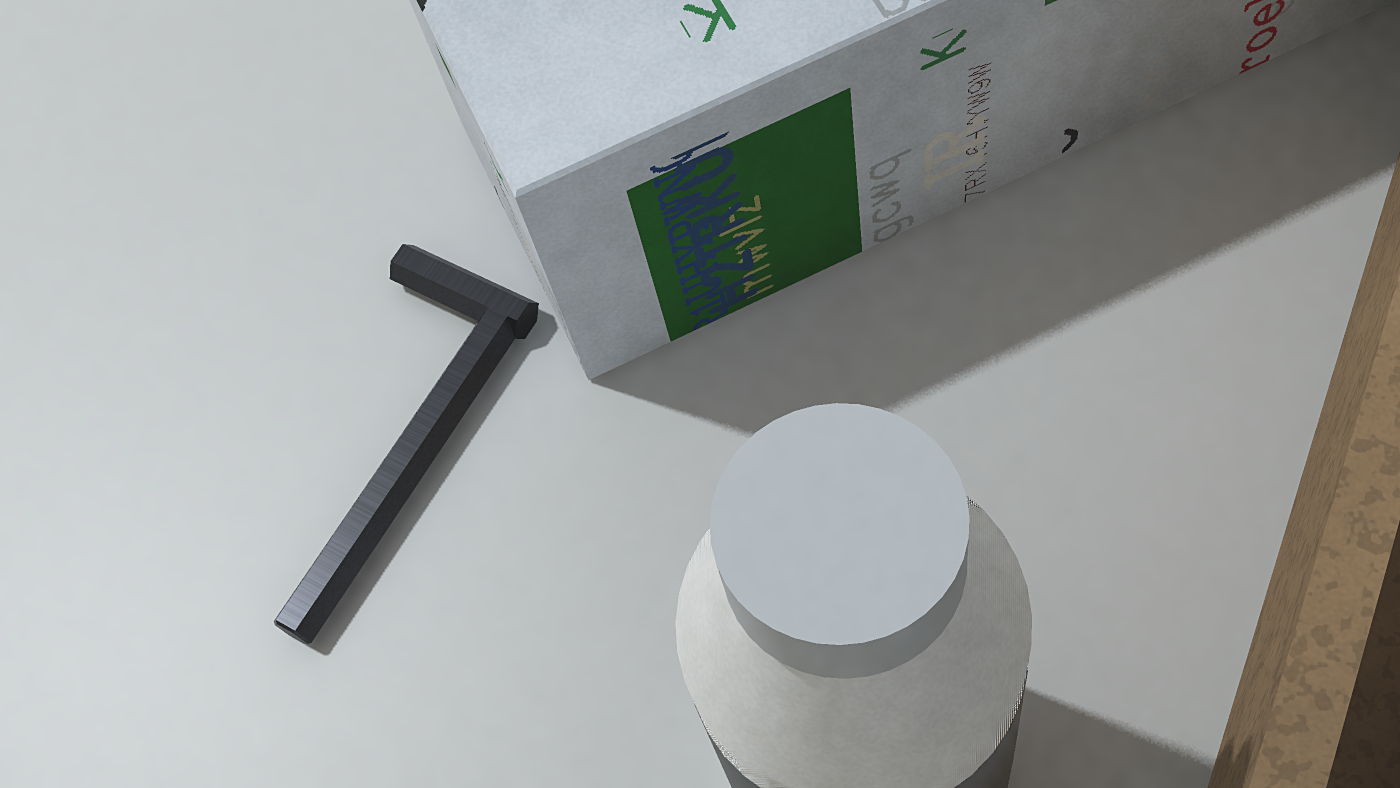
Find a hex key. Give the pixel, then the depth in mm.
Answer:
(420, 434), 333 mm

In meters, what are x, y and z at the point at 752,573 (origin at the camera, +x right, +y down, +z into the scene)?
(0.006, 0.021, 0.197)

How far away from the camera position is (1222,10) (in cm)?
33.1

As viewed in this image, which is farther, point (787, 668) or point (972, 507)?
point (972, 507)

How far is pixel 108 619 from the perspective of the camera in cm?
33.3

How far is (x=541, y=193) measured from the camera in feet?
0.93

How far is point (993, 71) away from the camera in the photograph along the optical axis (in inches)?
12.35

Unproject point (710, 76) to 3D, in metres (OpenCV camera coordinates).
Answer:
(0.002, -0.053, 0.287)

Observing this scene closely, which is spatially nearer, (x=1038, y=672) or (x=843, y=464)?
(x=843, y=464)

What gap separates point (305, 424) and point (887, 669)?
178 millimetres

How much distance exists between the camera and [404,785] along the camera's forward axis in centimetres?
31.1

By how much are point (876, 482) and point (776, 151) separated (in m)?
0.12

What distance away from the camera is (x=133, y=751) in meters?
0.32

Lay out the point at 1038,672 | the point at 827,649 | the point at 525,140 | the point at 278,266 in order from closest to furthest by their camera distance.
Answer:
the point at 827,649
the point at 525,140
the point at 1038,672
the point at 278,266

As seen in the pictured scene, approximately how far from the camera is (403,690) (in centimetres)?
31.9

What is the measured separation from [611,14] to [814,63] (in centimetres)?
3.7

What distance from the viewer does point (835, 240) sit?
1.113 ft

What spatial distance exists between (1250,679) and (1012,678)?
75 mm
